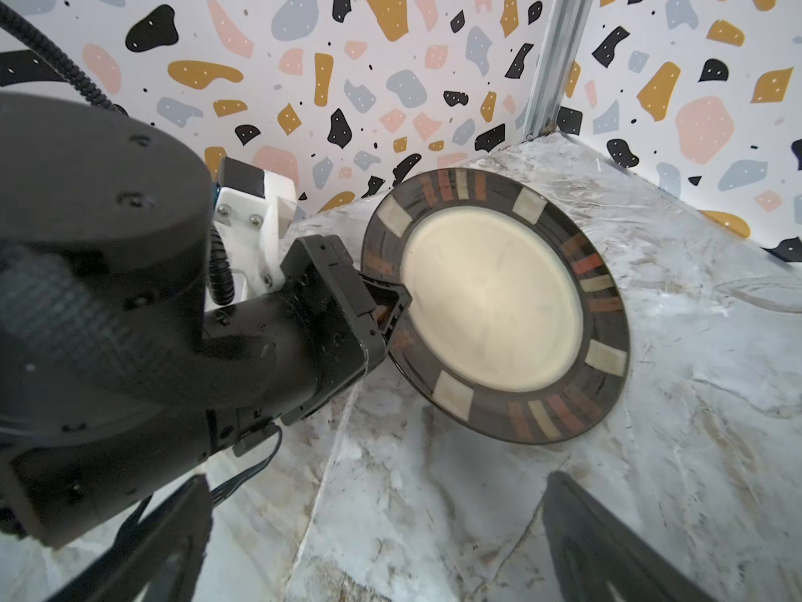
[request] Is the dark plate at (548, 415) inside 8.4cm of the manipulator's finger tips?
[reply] nope
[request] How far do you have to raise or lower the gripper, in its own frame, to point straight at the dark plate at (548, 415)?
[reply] down by 8.3cm
